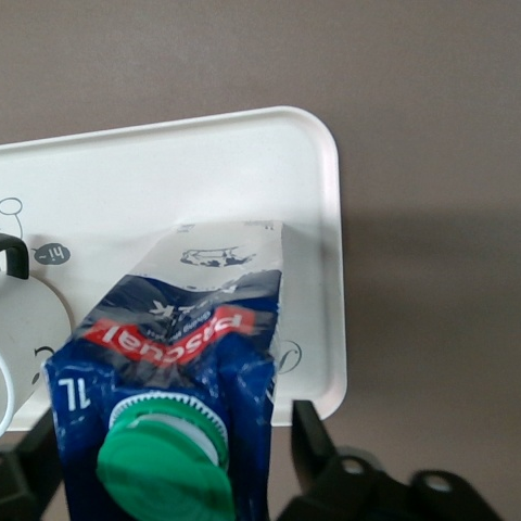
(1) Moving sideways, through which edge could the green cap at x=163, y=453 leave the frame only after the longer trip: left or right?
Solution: Right
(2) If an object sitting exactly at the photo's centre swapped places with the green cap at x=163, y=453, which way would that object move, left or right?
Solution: Left
